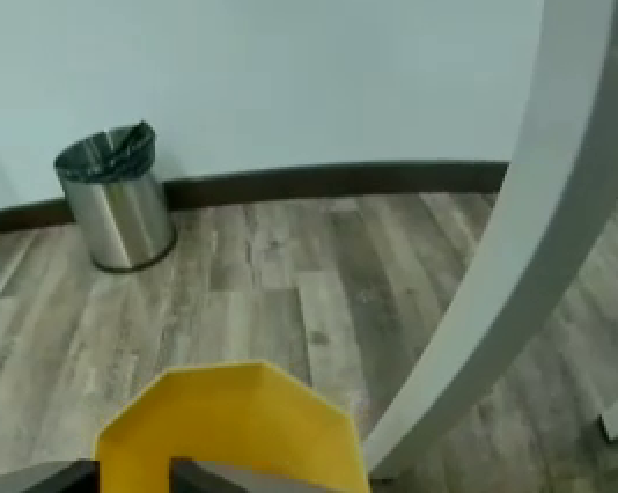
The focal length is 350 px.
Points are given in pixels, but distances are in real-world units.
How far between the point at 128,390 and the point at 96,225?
38.3cm

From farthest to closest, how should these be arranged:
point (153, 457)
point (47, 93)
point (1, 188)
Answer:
point (1, 188) → point (47, 93) → point (153, 457)

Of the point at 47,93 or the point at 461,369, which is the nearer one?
the point at 461,369

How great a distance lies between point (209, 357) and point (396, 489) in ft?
1.256

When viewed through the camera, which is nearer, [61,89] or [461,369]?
[461,369]

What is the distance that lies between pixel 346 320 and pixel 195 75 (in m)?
0.639

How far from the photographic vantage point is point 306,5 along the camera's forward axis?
0.738 meters

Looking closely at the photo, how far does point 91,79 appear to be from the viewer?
70.3 cm

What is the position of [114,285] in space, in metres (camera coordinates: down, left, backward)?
(0.089, 0.445, -0.729)

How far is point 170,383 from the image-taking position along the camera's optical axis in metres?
0.293

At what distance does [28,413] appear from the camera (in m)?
0.455

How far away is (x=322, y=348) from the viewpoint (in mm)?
668

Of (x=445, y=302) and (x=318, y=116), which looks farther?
(x=318, y=116)

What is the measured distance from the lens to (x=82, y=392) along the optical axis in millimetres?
514

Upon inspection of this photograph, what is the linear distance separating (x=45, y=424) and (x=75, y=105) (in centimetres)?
77.2

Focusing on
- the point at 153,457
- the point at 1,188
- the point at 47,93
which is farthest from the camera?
the point at 1,188

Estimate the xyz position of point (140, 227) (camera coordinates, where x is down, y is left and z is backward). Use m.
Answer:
(-0.049, 0.370, -0.729)

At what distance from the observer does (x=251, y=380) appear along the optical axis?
32.4cm

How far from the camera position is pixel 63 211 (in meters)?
0.882

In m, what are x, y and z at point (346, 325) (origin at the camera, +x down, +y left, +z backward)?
(0.150, -0.076, -0.713)

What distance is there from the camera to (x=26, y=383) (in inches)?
19.68

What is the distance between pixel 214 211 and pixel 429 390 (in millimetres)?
763

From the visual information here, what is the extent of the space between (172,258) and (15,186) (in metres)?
0.574
